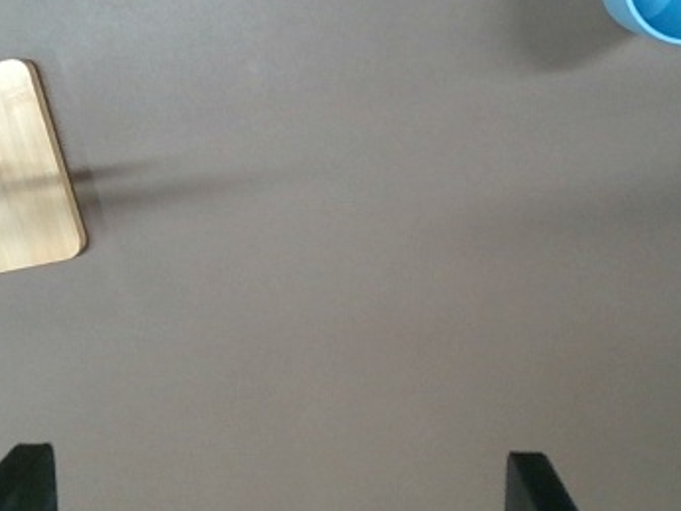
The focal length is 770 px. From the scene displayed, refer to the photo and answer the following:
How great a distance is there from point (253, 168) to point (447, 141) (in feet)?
0.49

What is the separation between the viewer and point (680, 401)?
0.61 meters

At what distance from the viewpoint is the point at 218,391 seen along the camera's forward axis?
0.65m

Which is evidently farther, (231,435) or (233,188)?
(231,435)

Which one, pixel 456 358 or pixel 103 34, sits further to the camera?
pixel 456 358

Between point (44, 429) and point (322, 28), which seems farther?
point (44, 429)

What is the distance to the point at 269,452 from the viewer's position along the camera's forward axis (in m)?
0.66

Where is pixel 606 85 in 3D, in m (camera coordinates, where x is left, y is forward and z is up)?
(-0.193, 0.550, 0.123)

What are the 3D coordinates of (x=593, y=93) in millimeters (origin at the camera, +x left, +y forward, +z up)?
(-184, 553, 118)

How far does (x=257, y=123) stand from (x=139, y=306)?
0.599 ft

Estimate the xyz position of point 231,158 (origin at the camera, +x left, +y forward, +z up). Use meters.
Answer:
(0.084, 0.587, 0.075)

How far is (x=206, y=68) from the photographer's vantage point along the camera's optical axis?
56.8cm

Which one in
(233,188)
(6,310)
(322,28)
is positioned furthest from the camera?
(6,310)

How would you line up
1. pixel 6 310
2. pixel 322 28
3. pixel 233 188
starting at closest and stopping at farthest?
pixel 322 28 < pixel 233 188 < pixel 6 310

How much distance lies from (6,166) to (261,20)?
231mm

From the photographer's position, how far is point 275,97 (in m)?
0.57

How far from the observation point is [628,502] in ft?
2.11

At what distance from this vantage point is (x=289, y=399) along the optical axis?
64.1 centimetres

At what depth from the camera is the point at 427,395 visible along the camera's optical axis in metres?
0.63

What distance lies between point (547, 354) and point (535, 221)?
0.11 m

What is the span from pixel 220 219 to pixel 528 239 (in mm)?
239

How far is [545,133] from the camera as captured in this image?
22.17 inches

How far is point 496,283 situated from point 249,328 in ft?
0.66
